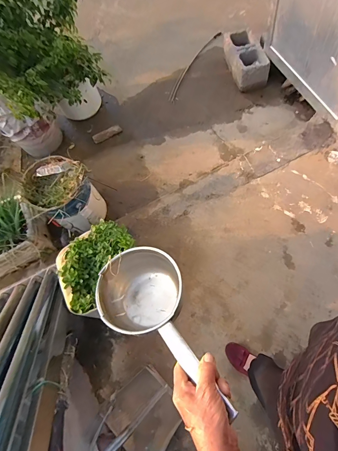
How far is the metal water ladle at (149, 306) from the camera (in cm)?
48.1
